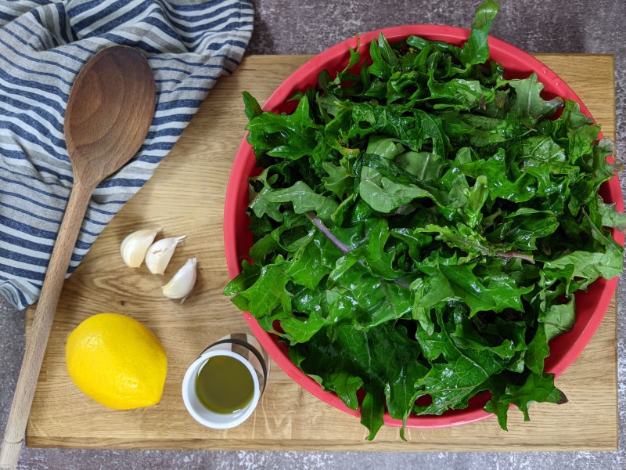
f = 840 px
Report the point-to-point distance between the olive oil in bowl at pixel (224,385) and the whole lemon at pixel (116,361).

~3.2 inches

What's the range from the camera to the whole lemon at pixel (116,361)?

~23.5 inches

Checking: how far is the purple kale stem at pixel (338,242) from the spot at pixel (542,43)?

~11.8 inches

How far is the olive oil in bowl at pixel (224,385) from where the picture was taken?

~24.5 inches

